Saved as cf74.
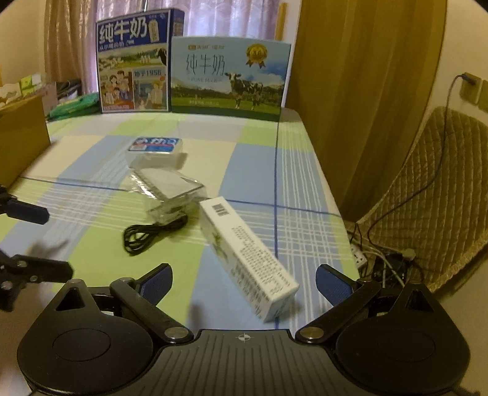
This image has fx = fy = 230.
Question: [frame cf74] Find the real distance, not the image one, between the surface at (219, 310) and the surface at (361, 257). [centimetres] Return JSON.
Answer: {"value_cm": 58.5}

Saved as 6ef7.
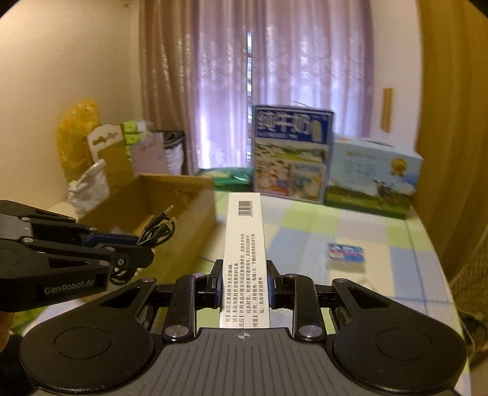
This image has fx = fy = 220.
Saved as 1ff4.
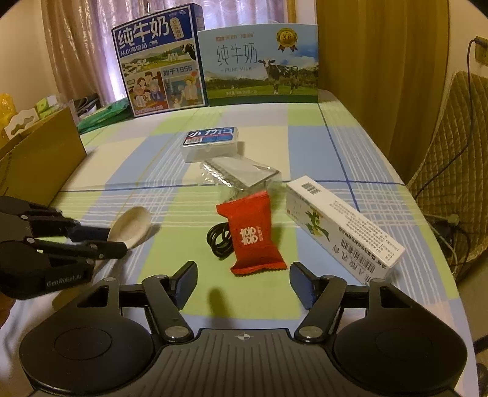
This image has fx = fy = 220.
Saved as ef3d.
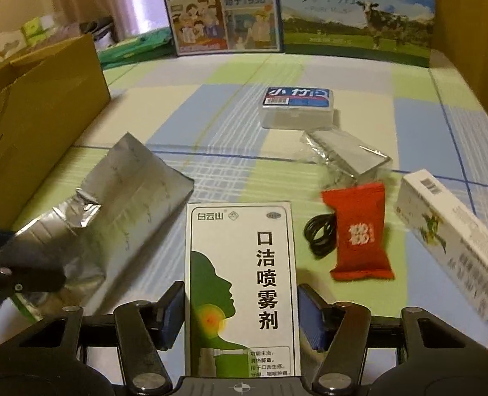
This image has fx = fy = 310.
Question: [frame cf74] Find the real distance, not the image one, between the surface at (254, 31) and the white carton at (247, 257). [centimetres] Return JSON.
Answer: {"value_cm": 141.2}

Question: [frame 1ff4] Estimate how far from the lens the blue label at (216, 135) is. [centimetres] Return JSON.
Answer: {"value_cm": 32.8}

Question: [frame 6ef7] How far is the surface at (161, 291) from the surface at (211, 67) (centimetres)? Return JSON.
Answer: {"value_cm": 174.9}

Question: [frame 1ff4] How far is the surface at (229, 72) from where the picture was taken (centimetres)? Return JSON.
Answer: {"value_cm": 46.5}

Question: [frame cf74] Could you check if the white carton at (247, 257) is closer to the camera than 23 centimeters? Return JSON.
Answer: {"value": true}

